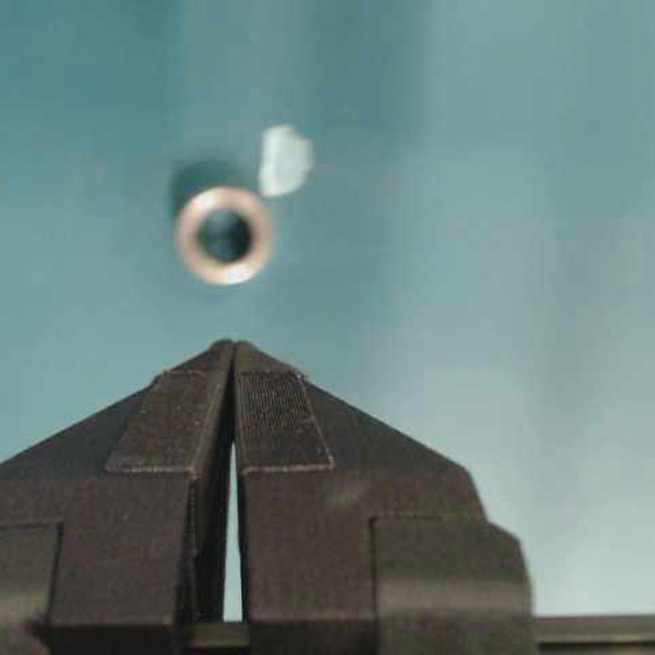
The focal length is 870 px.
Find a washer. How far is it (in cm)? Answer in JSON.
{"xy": [227, 236], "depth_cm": 22.5}
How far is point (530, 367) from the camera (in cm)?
23.5
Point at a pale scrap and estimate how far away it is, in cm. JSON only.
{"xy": [284, 160], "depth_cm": 21.9}
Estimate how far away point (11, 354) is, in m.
0.228
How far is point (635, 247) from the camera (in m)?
0.230
